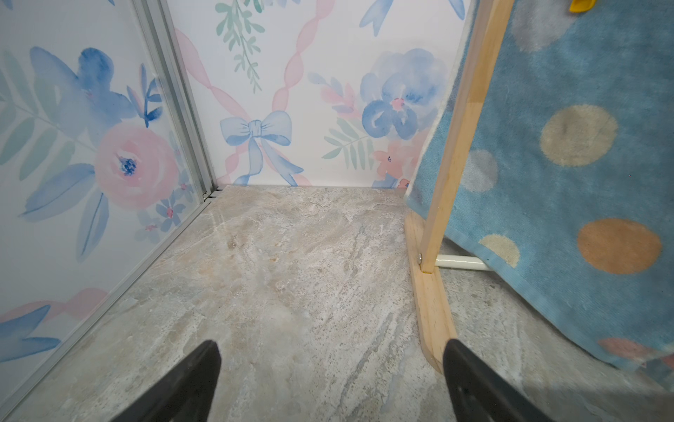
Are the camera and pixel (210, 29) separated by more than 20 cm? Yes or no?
Yes
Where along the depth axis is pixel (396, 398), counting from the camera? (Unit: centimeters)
18.2 cm
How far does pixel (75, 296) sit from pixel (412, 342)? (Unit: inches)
15.7 in
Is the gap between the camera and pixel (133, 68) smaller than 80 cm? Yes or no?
Yes
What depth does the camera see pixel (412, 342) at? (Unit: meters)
0.215 m
